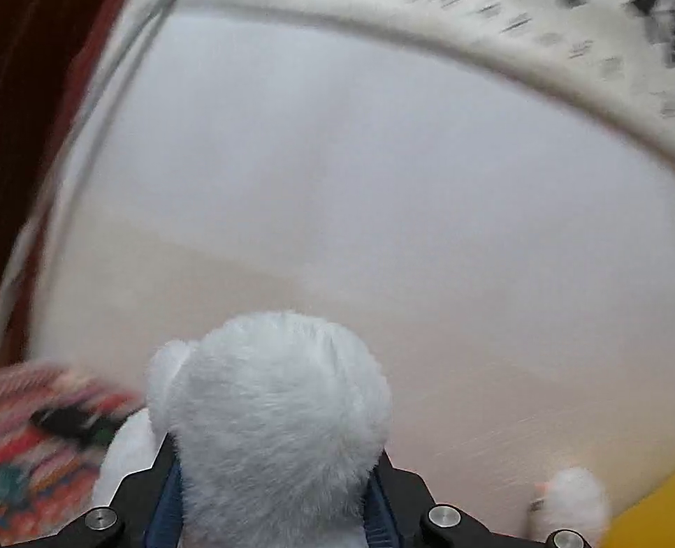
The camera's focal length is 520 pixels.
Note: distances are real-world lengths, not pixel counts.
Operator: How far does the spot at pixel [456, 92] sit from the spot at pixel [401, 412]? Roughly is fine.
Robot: 52 centimetres
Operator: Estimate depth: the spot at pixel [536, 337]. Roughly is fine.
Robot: 71 centimetres
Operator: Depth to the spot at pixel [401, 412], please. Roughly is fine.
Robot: 72 centimetres
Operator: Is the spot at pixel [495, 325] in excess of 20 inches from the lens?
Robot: Yes
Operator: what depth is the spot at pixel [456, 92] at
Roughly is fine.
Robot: 75 centimetres
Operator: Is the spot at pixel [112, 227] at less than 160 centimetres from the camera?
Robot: Yes
